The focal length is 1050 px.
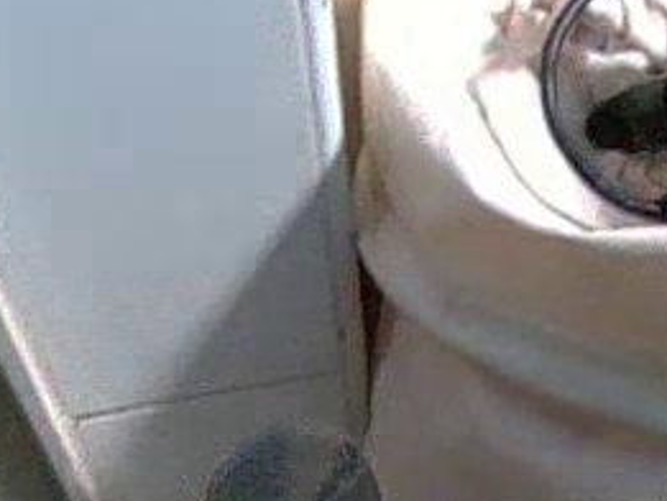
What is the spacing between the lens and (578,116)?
0.401 m

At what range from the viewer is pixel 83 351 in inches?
15.47

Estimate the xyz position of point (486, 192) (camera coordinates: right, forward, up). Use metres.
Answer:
(0.046, 0.309, 0.016)

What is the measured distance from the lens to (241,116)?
0.350 meters

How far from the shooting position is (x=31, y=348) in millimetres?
385

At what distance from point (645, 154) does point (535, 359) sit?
132 millimetres

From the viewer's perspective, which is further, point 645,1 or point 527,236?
point 645,1

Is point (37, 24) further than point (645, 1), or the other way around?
point (645, 1)

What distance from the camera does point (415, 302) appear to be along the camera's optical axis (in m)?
0.351

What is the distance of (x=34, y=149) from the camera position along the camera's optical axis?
1.106 ft

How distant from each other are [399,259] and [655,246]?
10.8cm

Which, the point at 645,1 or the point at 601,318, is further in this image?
the point at 645,1

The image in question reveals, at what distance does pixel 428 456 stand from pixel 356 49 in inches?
5.76

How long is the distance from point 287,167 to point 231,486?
0.288m

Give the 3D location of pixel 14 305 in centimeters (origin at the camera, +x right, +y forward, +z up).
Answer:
(-10.9, 37.2, -2.0)

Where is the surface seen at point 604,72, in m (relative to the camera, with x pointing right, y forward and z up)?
(0.105, 0.406, 0.068)

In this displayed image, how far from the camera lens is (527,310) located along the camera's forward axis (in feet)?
0.998

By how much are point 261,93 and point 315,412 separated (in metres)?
0.161

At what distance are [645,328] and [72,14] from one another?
0.183 meters

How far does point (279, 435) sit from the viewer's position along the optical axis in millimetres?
96

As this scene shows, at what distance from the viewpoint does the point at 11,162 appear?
338mm
